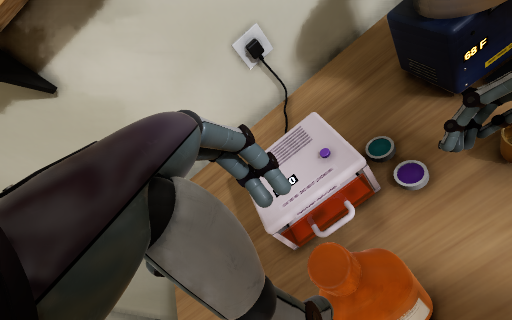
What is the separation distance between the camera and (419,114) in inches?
20.69

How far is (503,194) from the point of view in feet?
1.264

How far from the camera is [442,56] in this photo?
0.451 meters

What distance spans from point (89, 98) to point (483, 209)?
816 millimetres

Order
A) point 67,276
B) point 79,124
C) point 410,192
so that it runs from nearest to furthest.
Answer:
point 67,276, point 410,192, point 79,124

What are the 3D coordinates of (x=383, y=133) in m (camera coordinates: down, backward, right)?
(-0.054, -0.549, 0.259)

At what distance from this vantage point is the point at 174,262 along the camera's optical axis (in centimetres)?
8.1

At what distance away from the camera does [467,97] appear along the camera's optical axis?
0.902 ft

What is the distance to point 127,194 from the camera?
71 millimetres

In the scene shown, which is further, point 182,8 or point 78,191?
point 182,8

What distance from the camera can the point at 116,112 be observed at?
0.703 meters

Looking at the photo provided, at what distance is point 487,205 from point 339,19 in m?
0.588

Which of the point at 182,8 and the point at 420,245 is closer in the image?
the point at 420,245

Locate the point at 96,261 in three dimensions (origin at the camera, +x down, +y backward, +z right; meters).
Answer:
(0.022, -0.058, -0.034)

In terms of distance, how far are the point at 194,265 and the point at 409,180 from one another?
18.42 inches

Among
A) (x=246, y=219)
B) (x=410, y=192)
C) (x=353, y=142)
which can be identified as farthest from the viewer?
(x=246, y=219)

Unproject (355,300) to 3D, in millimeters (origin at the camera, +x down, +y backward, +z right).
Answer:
(121, -233, 86)

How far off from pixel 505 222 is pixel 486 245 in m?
0.041

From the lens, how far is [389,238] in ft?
1.442

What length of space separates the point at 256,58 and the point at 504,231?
1.963 feet

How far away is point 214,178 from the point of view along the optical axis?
2.595 feet

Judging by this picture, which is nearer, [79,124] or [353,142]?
[353,142]

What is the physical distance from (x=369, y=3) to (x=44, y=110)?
885 mm
